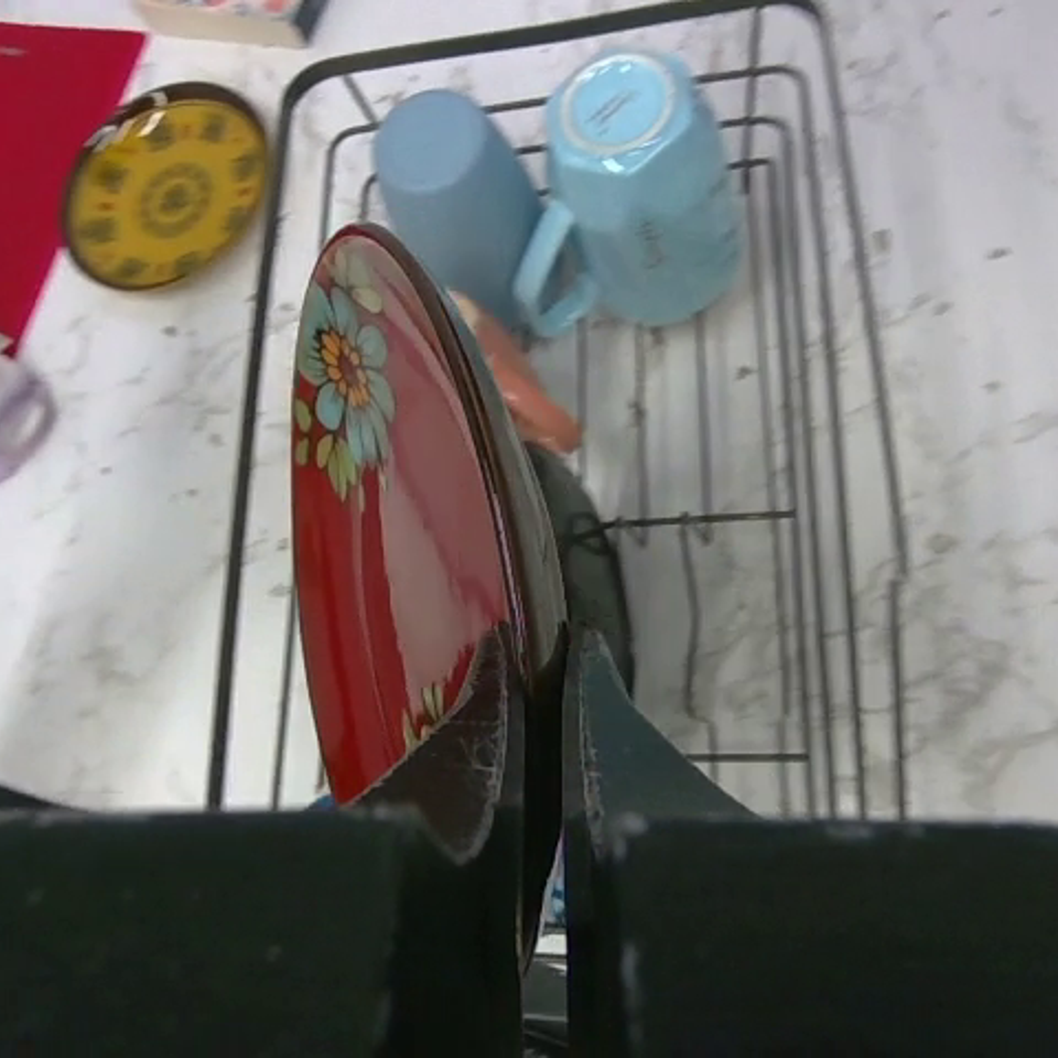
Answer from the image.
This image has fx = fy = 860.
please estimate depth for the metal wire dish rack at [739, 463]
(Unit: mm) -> roughly 430 millimetres
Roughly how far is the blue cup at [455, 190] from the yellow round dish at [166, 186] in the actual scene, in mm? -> roughly 301 millimetres
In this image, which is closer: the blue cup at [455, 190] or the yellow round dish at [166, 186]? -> the blue cup
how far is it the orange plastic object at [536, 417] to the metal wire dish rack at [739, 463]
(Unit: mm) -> roughly 114 millimetres
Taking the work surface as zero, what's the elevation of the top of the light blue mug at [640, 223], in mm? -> roughly 135 millimetres
